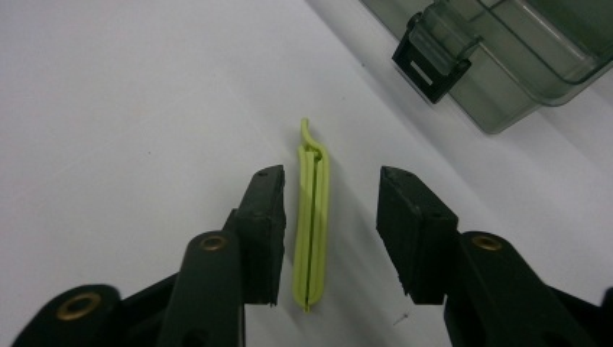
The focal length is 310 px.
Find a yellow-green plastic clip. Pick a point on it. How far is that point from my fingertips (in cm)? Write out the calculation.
Where the fingertips would meet: at (330, 197), depth ≈ 11.2 cm
Yellow-green plastic clip: at (311, 223), depth ≈ 10.9 cm
Ahead = object depth - fingertip depth = 10.9 - 11.2 = -0.3 cm
Right of the fingertips ≈ -0.7 cm
Down from the fingertips ≈ 0.9 cm
Straight-line distance = √(ahead² + right² + down²) = √((-0.3)² + (-0.7)² + 0.9²) = 1.2 cm
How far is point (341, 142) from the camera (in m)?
0.128
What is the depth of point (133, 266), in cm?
11.3
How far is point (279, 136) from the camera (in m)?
0.128
